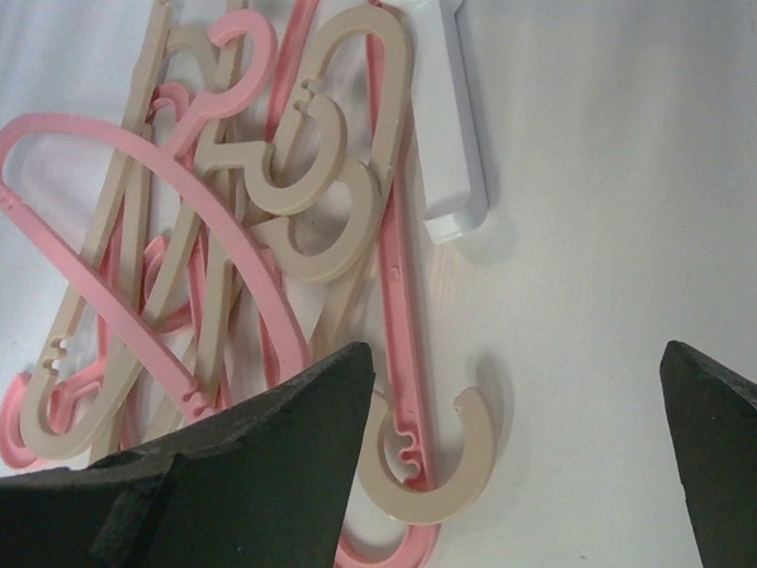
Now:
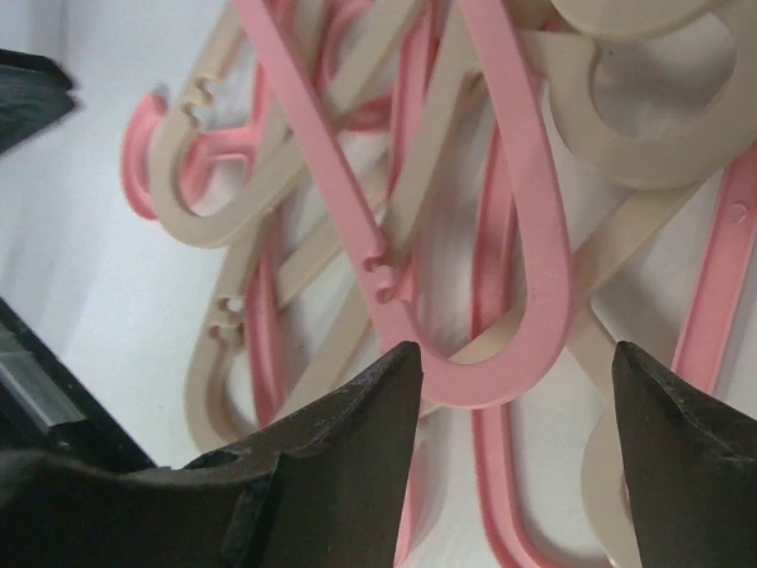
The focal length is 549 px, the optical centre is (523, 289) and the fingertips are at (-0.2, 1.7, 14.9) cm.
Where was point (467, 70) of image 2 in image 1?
[225, 261]
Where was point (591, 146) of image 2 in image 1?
[299, 269]
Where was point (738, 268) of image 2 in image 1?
[405, 305]
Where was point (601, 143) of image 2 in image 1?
[304, 266]
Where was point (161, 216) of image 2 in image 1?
[34, 458]
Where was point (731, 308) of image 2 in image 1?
[408, 326]
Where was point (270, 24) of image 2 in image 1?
[101, 287]
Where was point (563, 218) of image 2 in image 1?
[294, 320]
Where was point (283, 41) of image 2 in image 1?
[112, 293]
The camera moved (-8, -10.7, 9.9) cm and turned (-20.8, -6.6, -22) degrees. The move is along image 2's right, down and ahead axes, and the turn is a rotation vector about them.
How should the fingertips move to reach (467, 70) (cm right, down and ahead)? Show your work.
Match in image 1: (225, 261)
Lens distortion: small
Corrected for the turn = (225, 261) rotated by (20.8, 6.6, 22) degrees = (344, -51)
Parallax in x = 344 − 467 = -123 px
Pixels from centre = 344 − 523 = -179 px
Depth = (focal length × move right − pixels from centre × move ahead) / parallax = (549 × (-8) − (-179) × 9.9) / (-123) = (-4392 − (-1772.1)) / (-123) = -2619.9 / (-123) = 21.3 cm
Right of the camera = (x − centre x) × depth / focal length = (467 − 523) × 21.3 / 549 = -2.2 cm
Down from the camera = (y − centre y) × depth / focal length = (70 − 289) × 21.3 / 549 = -8.5 cm
Offset = (right, down, depth) − fingertips = (-2.2, -8.5, 21.3) − (-0.2, 1.7, 14.9) = (-2.0, -10.2, 6.4) cm
If I closed now, would that point be between the fingertips? no
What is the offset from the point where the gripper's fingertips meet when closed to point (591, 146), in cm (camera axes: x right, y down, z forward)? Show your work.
Match in image 1: (299, 269)
Lens distortion: small
Corrected for the turn = (299, 269) rotated by (20.8, 6.6, 22) degrees = (414, -13)
Parallax in x = 414 − 591 = -177 px
Pixels from centre = 414 − 523 = -109 px
Depth = (focal length × move right − pixels from centre × move ahead) / parallax = (549 × (-8) − (-109) × 9.9) / (-177) = (-4392 − (-1079.1)) / (-177) = -3312.9 / (-177) = 18.7 cm
Right of the camera = (x − centre x) × depth / focal length = (591 − 523) × 18.7 / 549 = 2.3 cm
Down from the camera = (y − centre y) × depth / focal length = (146 − 289) × 18.7 / 549 = -4.9 cm
Offset = (right, down, depth) − fingertips = (2.3, -4.9, 18.7) − (-0.2, 1.7, 14.9) = (2.5, -6.6, 3.8) cm
If I closed now, would that point be between the fingertips? no
